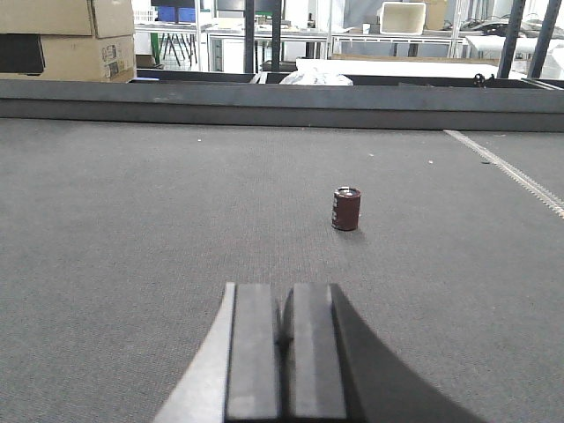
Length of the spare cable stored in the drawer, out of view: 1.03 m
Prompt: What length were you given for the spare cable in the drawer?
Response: 1.03 m

Prompt: What is the Euclidean distance between the small dark brown cylindrical capacitor seen at (347, 209) and point (238, 233)? [inches] Digits only.
Response: 5.0

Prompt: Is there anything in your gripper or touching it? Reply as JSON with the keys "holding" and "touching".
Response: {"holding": null, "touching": null}

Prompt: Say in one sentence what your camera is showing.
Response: A small, dark brown cylindrical object stands on a wide grey surface, with gripper fingers at the bottom of the view and boxes and other items in the background.

Prompt: Does the small dark brown cylindrical capacitor seen at (347, 209) sit beyond the 32 inches mark from the camera? Write 1 for yes and 0 for no.
Response: 0

Prompt: depth from camera for point (319, 96)
[inches] Digits only.
Response: 35.7

Prompt: Are the camera and point (62, 39) less than 27 inches apart? Write 1 for yes and 0 for no.
Response: 0

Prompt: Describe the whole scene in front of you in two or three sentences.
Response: A broad, plain grey surface fills most of the view, with my gripper's fingers reaching in from the bottom edge and a small dark cylinder standing upright on it. A pale strip runs along the right side of the surface. Beyond its raised far edge are cardboard boxes, some white material and what looks like a workspace with tables or shelving.

